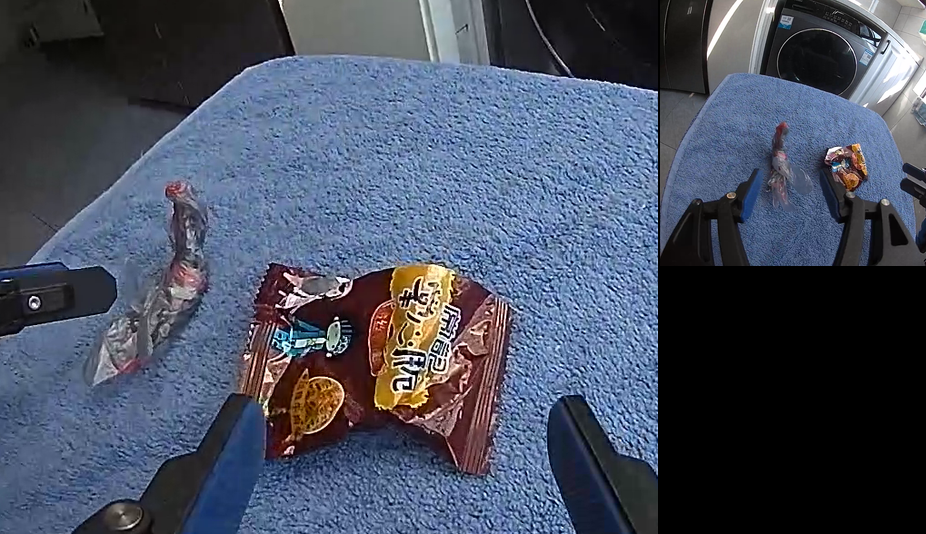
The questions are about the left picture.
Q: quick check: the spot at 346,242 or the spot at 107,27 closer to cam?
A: spot at 346,242
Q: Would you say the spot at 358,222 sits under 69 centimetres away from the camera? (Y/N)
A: Y.
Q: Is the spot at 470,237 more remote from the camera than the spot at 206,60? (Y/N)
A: N.
